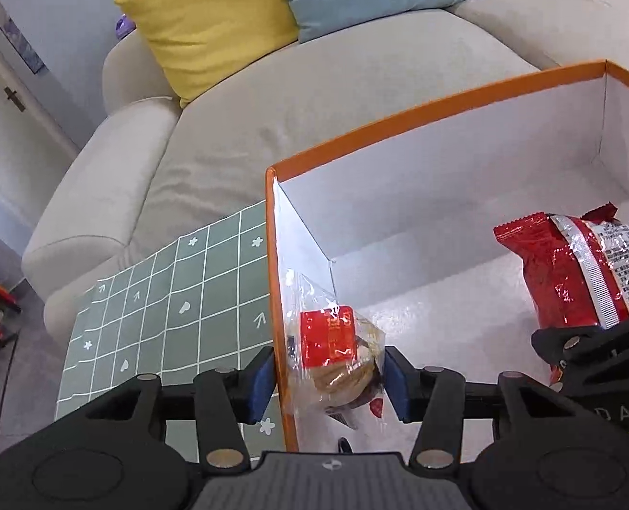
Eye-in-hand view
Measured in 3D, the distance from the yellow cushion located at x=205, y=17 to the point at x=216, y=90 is 201 millimetres.
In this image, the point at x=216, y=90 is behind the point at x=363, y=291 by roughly 465 millimetres.
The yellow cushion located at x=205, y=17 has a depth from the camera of 696 millimetres.
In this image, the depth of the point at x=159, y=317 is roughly 370 millimetres.
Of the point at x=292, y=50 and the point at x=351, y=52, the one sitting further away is the point at x=292, y=50.
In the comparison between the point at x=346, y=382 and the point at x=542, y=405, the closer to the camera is the point at x=542, y=405.
